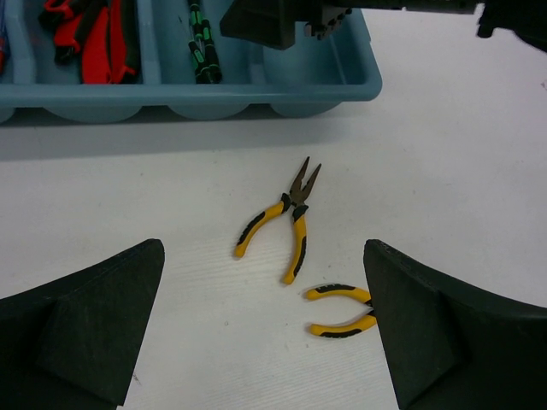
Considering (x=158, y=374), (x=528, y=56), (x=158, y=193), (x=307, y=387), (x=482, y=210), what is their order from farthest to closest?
(x=528, y=56) > (x=482, y=210) > (x=158, y=193) > (x=307, y=387) > (x=158, y=374)

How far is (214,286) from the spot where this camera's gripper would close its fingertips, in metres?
0.22

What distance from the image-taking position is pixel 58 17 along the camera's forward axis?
1.160 feet

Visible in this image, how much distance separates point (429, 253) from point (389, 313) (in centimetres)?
35.3

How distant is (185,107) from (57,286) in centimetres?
31.0

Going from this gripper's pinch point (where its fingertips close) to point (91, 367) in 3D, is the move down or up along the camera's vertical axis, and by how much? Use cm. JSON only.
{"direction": "down", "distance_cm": 2.8}

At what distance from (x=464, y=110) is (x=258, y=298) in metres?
0.45

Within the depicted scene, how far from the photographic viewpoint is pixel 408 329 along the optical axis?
0.333 feet

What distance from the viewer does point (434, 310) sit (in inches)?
3.31

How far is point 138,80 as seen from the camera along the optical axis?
0.37 meters

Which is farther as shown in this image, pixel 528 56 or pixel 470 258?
pixel 528 56

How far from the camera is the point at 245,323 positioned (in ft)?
1.15

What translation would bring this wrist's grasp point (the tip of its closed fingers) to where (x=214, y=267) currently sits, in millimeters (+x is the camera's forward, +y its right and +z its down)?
(210, -60, 46)

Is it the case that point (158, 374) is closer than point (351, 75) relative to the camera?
Yes

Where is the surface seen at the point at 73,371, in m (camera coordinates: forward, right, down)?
(0.085, -0.052, 0.042)

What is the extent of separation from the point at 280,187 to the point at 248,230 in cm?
7.3

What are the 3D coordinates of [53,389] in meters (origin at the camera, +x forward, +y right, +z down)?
(0.078, -0.053, 0.043)

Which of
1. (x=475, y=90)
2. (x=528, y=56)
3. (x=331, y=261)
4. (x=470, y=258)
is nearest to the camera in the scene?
(x=331, y=261)

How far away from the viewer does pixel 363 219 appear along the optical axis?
0.42 metres

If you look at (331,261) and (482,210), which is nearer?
(331,261)

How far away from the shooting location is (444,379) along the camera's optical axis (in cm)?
8.0

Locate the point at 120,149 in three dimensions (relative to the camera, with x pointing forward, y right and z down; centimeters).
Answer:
(37.5, -17.6, -6.7)

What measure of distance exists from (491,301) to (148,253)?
0.381ft

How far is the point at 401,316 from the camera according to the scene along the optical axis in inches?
4.20

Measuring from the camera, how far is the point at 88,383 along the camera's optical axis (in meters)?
0.09

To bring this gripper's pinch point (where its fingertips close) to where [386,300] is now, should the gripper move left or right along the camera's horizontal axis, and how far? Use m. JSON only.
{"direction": "right", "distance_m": 0.046}
